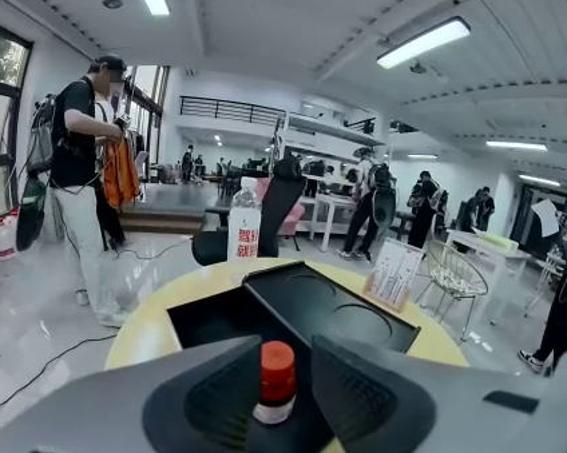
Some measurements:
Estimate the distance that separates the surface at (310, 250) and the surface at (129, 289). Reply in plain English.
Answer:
The vector from the surface at (310, 250) to the surface at (129, 289) has a length of 2.15 m.
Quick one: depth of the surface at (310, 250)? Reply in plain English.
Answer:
Judging by eye, the surface at (310, 250) is 2.76 m from the camera.
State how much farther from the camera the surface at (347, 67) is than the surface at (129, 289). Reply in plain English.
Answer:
In this image, the surface at (347, 67) is behind the surface at (129, 289) by roughly 1.40 m.
